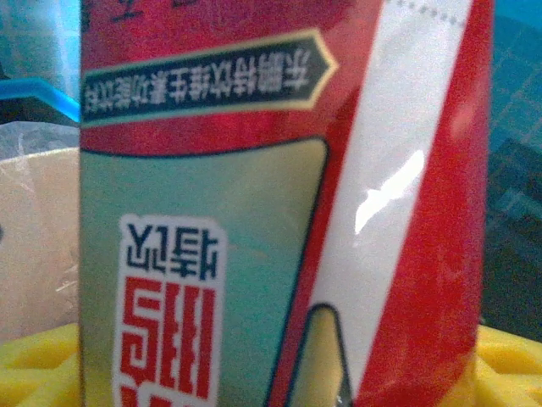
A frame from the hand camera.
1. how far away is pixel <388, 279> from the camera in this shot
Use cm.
5.1 cm
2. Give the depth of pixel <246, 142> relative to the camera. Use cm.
5.3 cm
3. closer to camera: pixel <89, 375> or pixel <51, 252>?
pixel <89, 375>
